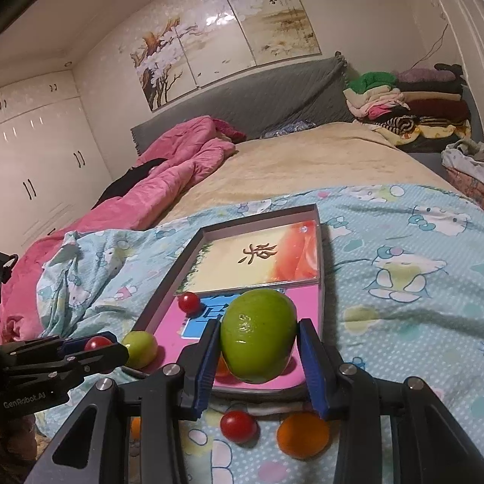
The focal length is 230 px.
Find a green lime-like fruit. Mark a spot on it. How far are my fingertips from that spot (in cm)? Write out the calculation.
Where the fingertips would meet: at (263, 329), depth ≈ 12.9 cm
Green lime-like fruit: at (258, 335), depth ≈ 10.1 cm
Ahead = object depth − fingertip depth = 10.1 − 12.9 = -2.8 cm
Right of the fingertips ≈ -0.2 cm
Down from the fingertips ≈ -0.5 cm
Distance = √(ahead² + right² + down²) = √((-2.8)² + (-0.2)² + (-0.5)²) = 2.9 cm
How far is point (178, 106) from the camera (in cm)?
173.6
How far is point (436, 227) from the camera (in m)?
0.268
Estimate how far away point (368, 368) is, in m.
0.170
